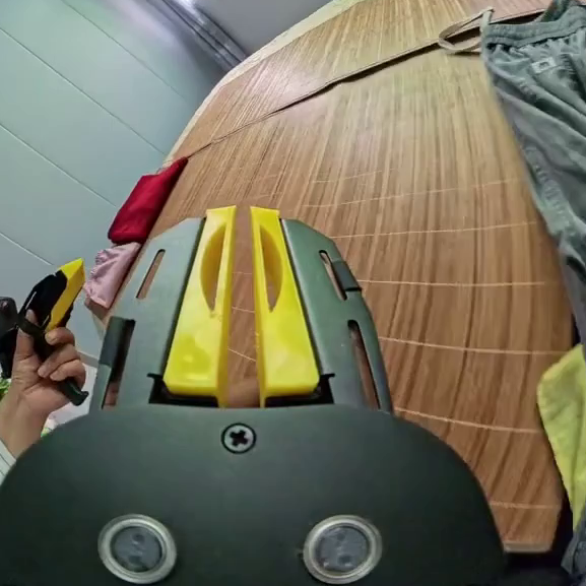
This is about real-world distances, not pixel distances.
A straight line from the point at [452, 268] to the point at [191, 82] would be 303.2 centimeters long.
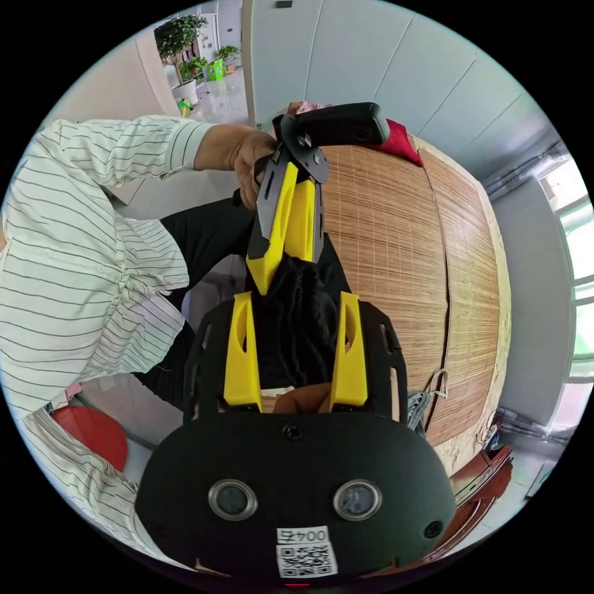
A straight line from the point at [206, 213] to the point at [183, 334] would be 41.6 centimeters long.
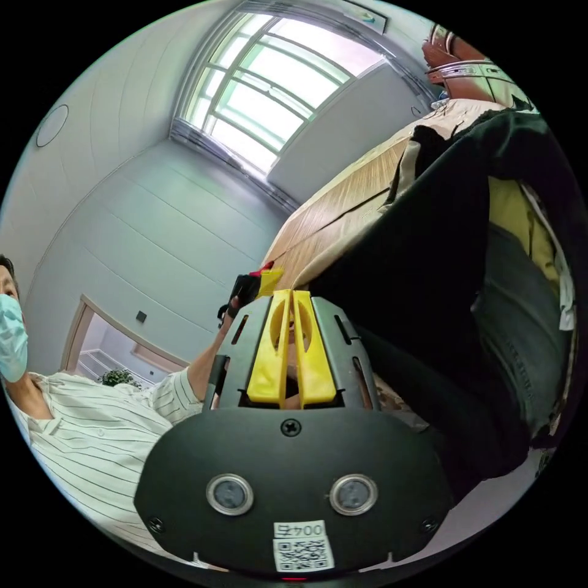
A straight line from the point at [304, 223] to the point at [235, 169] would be 239.0 centimeters long.
